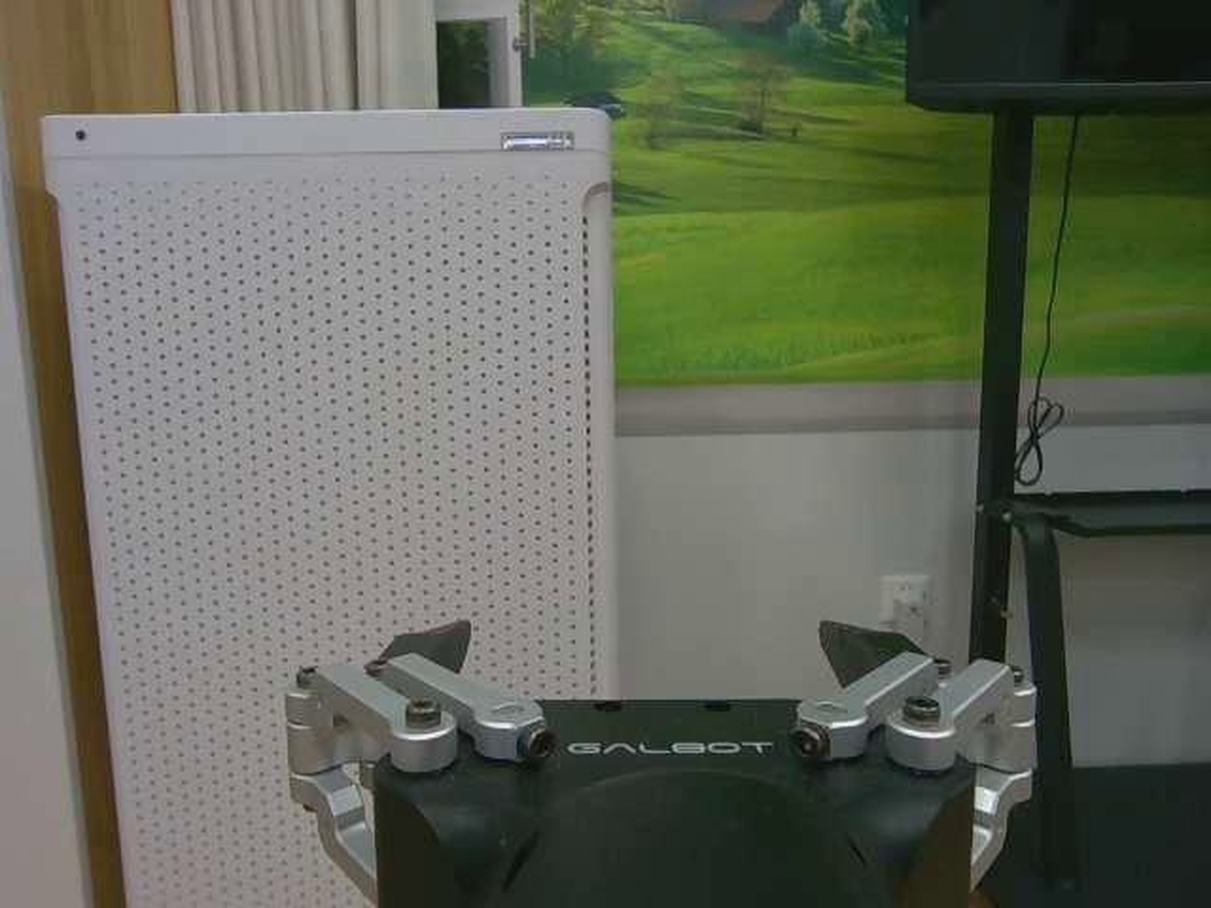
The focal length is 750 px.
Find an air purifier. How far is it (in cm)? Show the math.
Position in the image: (343, 513)
Endpoints: (87, 513), (613, 505)
Size in pixels = √((613 − 87)² + (513 − 505)²) = 526 px
Actual size ≈ 55.2 cm
Distance from the camera = focal length × actual size / size in pixels = 750 × 55.2 / 526 = 78.7 cm
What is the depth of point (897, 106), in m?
1.221
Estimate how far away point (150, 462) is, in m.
0.769
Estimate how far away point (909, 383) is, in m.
1.286
